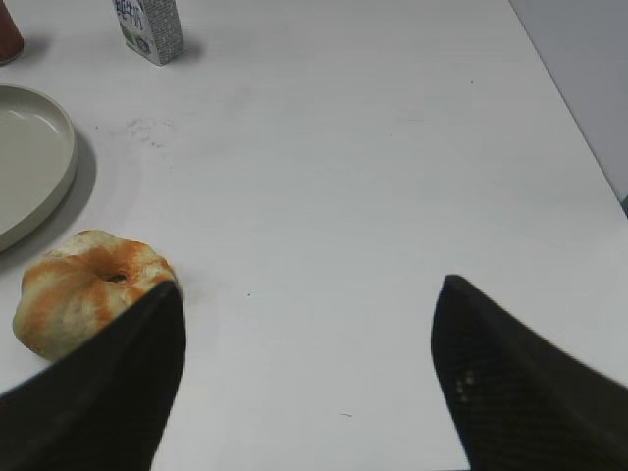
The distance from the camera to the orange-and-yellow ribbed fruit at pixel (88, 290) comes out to 33.3 cm.
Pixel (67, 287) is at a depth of 33.0 cm.
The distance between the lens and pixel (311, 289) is 38.6 cm.
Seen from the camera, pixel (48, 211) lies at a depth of 42.6 cm.
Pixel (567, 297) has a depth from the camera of 36.3 cm.
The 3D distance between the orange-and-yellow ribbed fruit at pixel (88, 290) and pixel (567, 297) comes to 34.5 cm.
